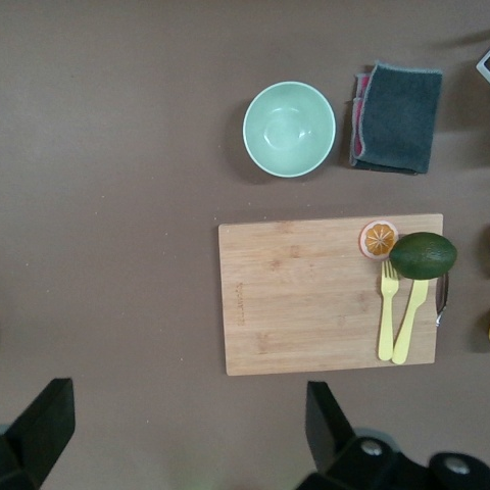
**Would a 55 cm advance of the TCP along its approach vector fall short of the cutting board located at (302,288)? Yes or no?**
No.

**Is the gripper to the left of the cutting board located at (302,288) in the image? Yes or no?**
Yes.

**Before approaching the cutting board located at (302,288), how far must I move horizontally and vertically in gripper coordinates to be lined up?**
13.9 cm right, then 5.2 cm down.

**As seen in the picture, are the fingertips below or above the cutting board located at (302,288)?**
Below.

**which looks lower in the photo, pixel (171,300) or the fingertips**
The fingertips.

